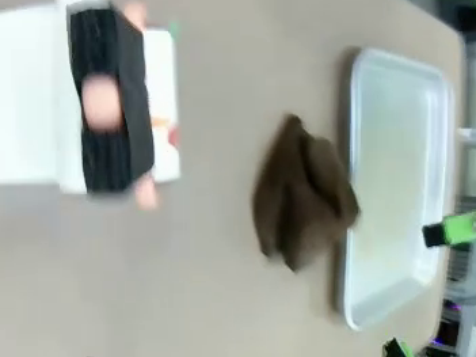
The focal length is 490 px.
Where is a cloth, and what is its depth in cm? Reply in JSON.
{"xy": [307, 205], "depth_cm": 47.2}
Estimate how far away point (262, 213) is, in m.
0.477
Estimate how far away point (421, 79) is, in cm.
69.2
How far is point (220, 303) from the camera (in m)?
0.465
